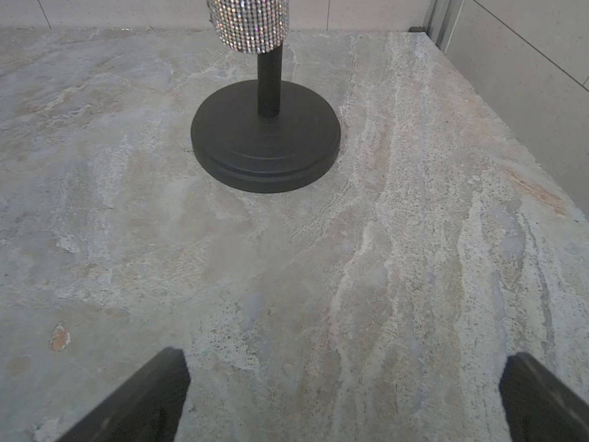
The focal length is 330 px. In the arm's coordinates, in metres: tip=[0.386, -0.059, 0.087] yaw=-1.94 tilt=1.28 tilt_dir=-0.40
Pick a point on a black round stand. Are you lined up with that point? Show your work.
Black round stand: at (264, 139)
Spot straight below the gripper: (327, 433)
Offset right in the picture: about -0.056 m
Offset up in the picture: about 0.161 m
Picture right, in the arm's axes = (cos(yaw), sin(yaw)) = (cos(-1.94), sin(-1.94)) = (-0.361, -0.933)
Picture up, in the arm's axes = (-sin(yaw), cos(yaw)) = (0.933, -0.361)
Move = offset right * picture right + offset up * picture up = -0.056 * (-0.361, -0.933) + 0.161 * (0.933, -0.361) = (0.170, -0.006) m
Goal = tip + move = (0.386, -0.059) + (0.170, -0.006) = (0.556, -0.065) m
Distance to move = sqrt(0.170^2 + (-0.006)^2) = 0.170 m
Lined up (within 0.02 m)? 0.170 >= 0.02, so no
